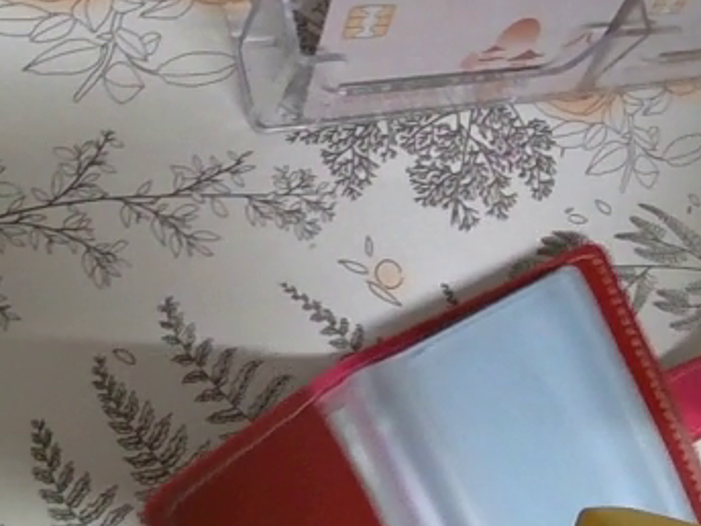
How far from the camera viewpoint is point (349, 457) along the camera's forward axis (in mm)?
178

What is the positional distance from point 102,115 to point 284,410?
79mm

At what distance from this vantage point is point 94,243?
0.558 feet

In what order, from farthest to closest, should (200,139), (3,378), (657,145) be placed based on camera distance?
(657,145) > (200,139) > (3,378)

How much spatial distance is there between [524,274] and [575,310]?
16 mm

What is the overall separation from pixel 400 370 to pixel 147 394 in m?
0.06

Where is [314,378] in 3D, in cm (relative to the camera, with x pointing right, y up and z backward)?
(-0.9, -2.7, -18.6)

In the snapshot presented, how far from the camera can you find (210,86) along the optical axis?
7.38 inches

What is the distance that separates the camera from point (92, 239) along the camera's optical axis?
0.17m

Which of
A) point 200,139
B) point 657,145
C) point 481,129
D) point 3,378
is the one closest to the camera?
point 3,378

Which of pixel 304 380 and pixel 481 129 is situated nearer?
pixel 304 380

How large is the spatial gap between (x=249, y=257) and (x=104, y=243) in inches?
1.32

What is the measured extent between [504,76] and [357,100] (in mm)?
42

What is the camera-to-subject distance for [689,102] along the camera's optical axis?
254 mm

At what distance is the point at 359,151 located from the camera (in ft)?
0.66

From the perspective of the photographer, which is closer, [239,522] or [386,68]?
[239,522]

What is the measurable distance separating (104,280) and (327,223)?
0.183 feet

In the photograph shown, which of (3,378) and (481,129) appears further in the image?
(481,129)

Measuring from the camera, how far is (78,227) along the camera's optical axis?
16.9 centimetres

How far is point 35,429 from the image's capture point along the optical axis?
0.520 feet

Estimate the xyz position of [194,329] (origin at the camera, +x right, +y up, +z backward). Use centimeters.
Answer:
(-3.5, -1.5, -17.7)

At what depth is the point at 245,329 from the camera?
0.18 metres

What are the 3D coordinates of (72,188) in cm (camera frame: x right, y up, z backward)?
(-6.1, 1.6, -17.0)
